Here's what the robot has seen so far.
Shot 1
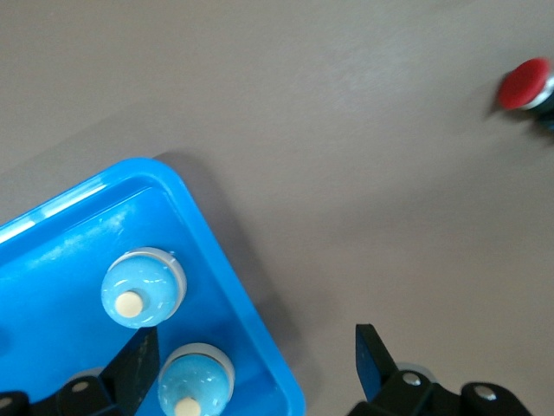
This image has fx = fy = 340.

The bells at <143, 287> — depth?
Around 25 cm.

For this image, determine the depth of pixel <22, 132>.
Around 27 cm.

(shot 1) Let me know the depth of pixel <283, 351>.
Around 30 cm.

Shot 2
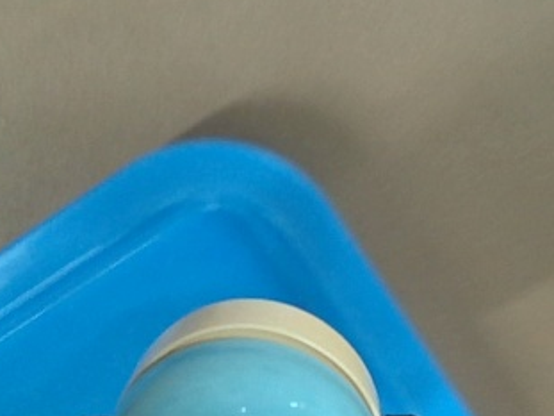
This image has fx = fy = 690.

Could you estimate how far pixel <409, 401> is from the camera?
Around 19 cm.

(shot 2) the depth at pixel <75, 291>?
Around 21 cm.

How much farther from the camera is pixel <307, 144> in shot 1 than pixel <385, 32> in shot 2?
8 cm.

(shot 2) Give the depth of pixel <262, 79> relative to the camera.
Around 20 cm.

